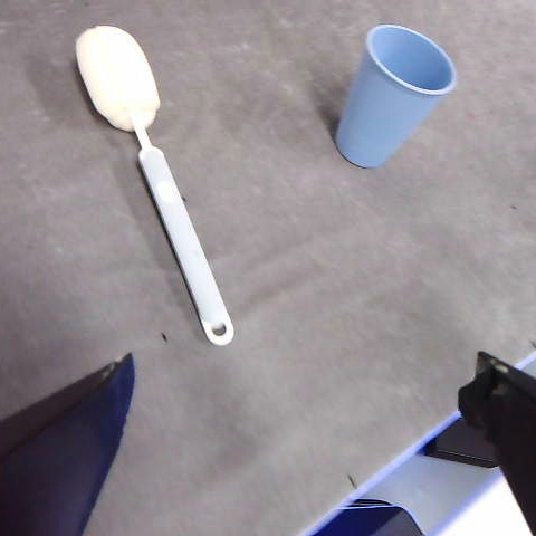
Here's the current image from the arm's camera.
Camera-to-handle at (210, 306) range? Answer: Around 35.4 centimeters.
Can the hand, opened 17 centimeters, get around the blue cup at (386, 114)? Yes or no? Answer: Yes.
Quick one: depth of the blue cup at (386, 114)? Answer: Around 43.6 centimeters.
